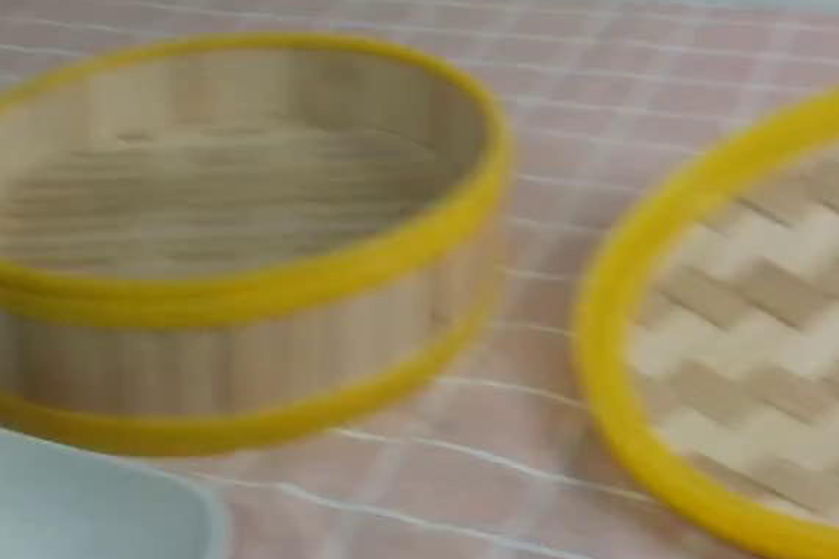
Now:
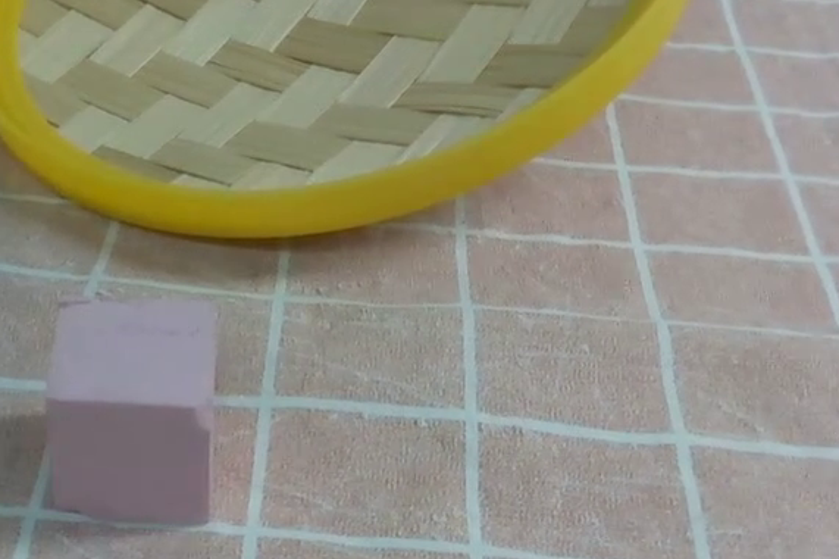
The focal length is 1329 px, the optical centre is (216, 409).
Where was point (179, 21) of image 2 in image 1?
[794, 331]
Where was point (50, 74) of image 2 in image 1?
[653, 369]
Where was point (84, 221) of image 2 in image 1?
[668, 521]
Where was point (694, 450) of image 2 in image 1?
out of view
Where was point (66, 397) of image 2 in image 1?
out of view
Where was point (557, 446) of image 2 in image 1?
out of view
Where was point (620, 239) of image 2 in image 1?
out of view
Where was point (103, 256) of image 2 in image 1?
out of view
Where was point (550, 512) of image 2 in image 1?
out of view
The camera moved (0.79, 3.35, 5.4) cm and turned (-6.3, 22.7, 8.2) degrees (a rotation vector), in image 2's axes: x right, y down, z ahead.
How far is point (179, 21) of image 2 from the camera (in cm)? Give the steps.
Same point in image 1: (794, 331)
Lens distortion: small
With the camera's turn undone = (794, 331) rotated by (6.3, -22.7, -8.2) degrees = (214, 154)
Parallax in y = 154 − 21 = 133 px
Pixels from centre = 154 − 409 = -255 px
Depth = (focal length × move down − pixels from centre × move ahead) ÷ parallax = (1329 × 3.35 − (-255) × 5.4) ÷ 133 = (4452.15 − (-1377)) ÷ 133 = 5829.15 ÷ 133 = 43.8 cm
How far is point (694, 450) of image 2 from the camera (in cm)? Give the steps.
Same point in image 1: out of view, so can't triangulate
Depth by eye ≈ 31.0 cm
